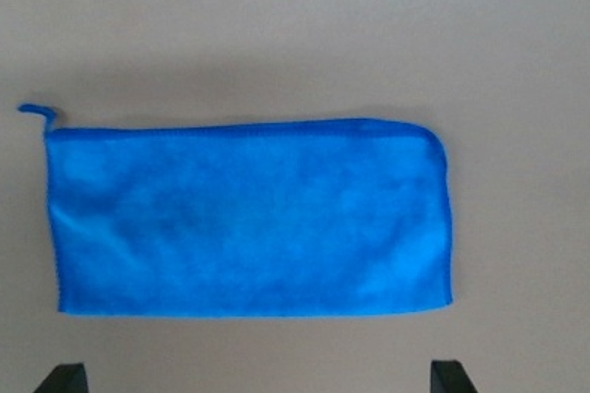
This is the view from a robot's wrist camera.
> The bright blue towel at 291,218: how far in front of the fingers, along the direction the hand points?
27 cm
